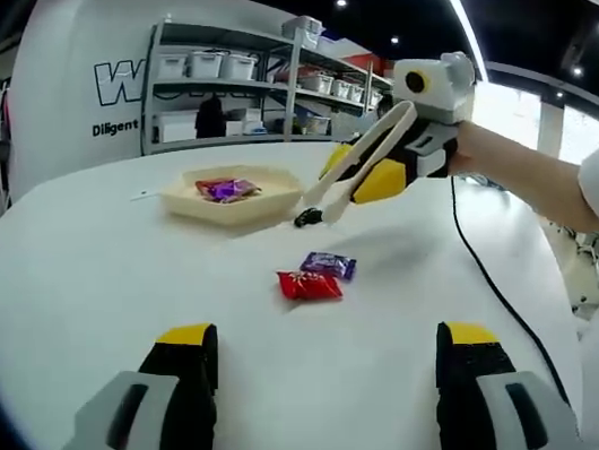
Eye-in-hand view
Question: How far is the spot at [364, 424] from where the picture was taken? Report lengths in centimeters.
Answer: 8.1 cm

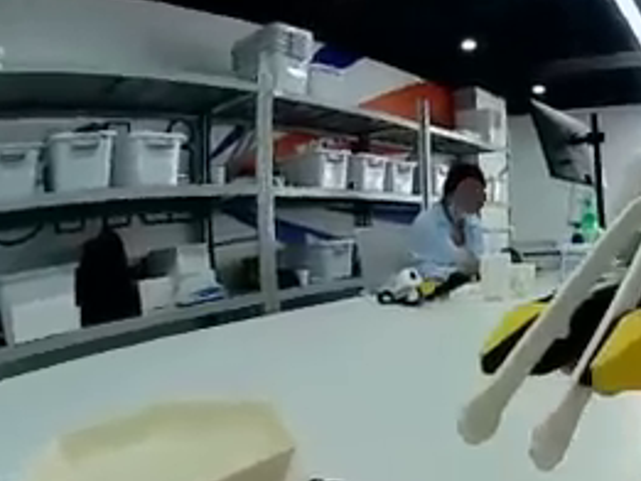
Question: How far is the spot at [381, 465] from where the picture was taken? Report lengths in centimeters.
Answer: 33.9 cm

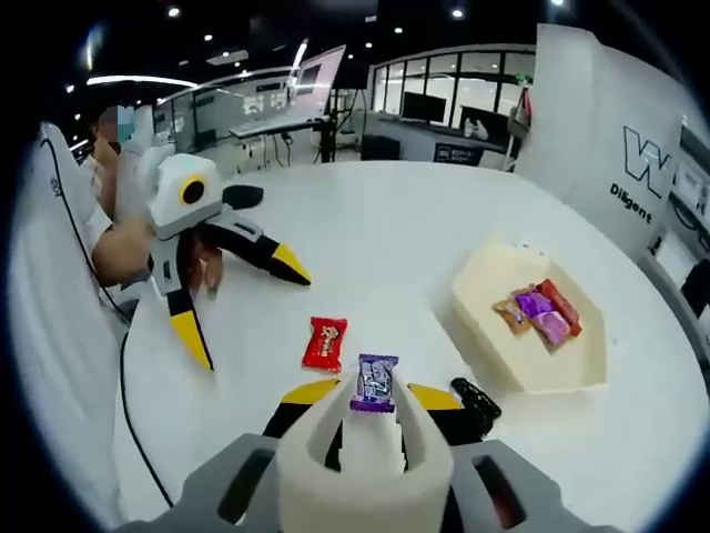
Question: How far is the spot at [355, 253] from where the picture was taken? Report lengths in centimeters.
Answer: 27.6 cm

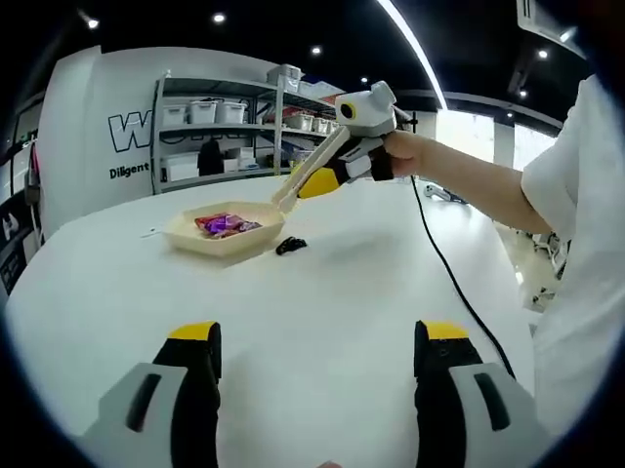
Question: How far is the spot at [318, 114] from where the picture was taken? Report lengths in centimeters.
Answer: 341.0 cm

